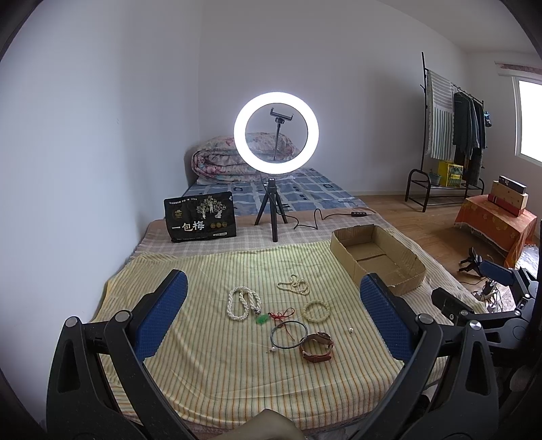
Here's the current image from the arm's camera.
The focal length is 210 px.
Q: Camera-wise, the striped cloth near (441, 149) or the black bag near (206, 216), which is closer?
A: The black bag.
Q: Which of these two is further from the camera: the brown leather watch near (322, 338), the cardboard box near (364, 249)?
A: The cardboard box.
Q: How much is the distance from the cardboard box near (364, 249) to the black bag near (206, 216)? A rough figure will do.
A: Approx. 51cm.
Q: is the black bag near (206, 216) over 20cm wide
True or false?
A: False.
